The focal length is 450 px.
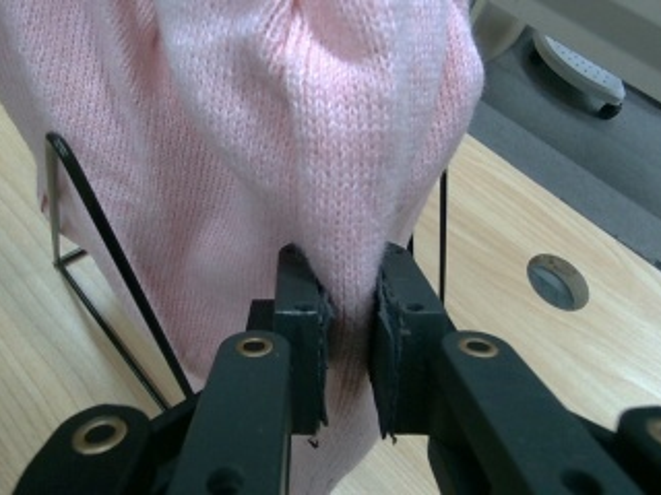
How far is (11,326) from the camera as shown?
0.241 meters

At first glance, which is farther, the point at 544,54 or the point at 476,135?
the point at 544,54

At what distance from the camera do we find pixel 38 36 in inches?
3.58

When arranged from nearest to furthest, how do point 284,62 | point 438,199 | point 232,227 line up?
point 284,62 < point 232,227 < point 438,199

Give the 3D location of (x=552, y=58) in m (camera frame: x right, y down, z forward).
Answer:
(0.779, -0.666, 1.622)

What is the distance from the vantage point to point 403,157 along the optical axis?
0.274ft

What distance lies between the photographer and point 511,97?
1581 mm

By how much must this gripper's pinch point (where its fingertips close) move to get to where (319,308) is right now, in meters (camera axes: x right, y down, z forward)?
(-0.004, 0.004, -0.032)

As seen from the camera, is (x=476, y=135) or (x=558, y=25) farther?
(x=476, y=135)

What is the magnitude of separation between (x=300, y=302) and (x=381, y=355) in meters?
0.019

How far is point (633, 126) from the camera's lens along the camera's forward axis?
163.2 centimetres

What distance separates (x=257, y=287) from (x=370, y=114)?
6.8 centimetres

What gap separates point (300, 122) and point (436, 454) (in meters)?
0.059

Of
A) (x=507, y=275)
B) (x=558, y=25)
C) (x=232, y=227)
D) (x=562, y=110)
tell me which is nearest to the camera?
(x=232, y=227)

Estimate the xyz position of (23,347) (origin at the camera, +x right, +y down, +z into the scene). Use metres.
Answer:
(-0.170, 0.056, 0.237)

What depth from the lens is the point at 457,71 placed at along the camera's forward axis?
8.6 cm

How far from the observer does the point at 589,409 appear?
0.297m

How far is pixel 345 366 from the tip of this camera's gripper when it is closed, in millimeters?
25

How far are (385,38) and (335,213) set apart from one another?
0.099ft

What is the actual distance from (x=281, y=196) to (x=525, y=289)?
299 mm

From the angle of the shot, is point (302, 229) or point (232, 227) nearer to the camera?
point (302, 229)

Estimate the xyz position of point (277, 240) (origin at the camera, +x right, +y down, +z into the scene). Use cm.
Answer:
(-1.3, -0.2, 10.5)

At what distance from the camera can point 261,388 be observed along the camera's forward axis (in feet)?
0.197

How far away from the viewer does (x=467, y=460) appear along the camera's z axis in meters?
0.064

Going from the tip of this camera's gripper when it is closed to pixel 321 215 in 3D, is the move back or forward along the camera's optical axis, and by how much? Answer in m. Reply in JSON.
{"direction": "back", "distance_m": 0.030}

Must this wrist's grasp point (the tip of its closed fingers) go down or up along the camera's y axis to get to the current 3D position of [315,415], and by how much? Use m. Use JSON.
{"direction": "down", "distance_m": 0.023}

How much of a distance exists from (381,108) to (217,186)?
0.183 ft
